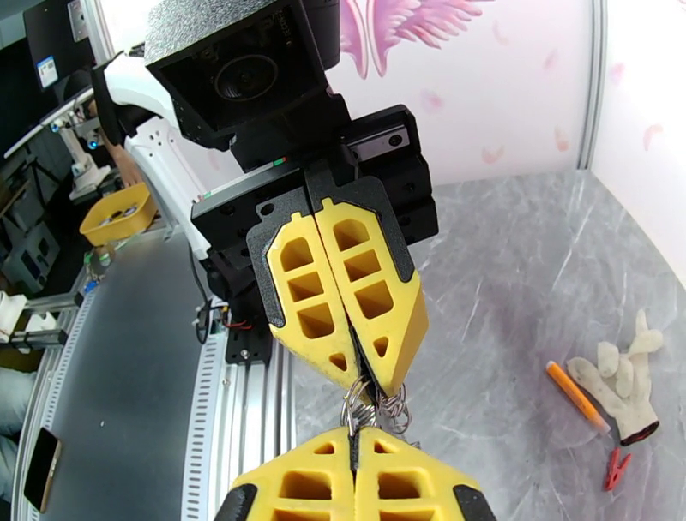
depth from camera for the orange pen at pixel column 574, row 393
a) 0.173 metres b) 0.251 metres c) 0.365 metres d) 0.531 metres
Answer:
c
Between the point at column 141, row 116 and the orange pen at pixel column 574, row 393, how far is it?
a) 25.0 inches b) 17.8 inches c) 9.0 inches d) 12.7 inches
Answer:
a
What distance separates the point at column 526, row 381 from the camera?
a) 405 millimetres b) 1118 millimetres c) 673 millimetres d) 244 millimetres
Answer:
a
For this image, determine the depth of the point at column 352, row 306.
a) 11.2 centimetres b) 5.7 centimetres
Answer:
a
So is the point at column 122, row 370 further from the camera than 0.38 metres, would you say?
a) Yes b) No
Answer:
a
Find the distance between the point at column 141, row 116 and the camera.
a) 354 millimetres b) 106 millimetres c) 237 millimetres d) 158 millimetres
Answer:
a
